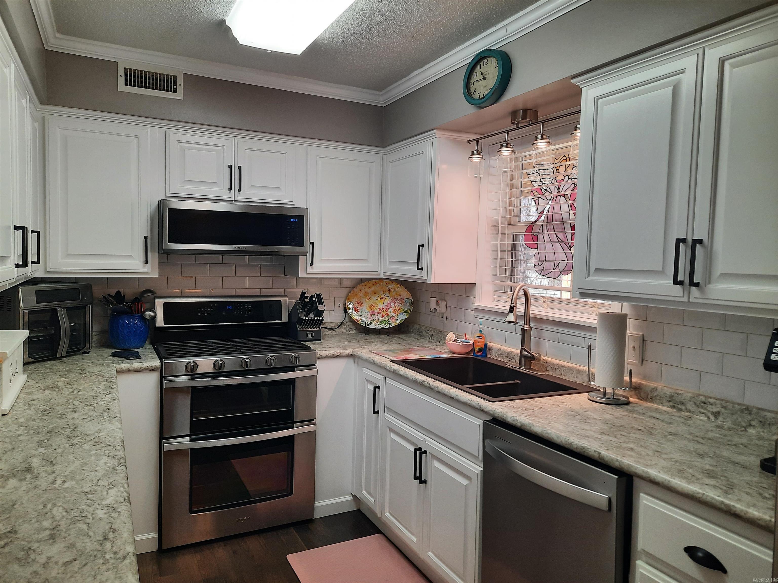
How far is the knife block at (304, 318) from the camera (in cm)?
340.3
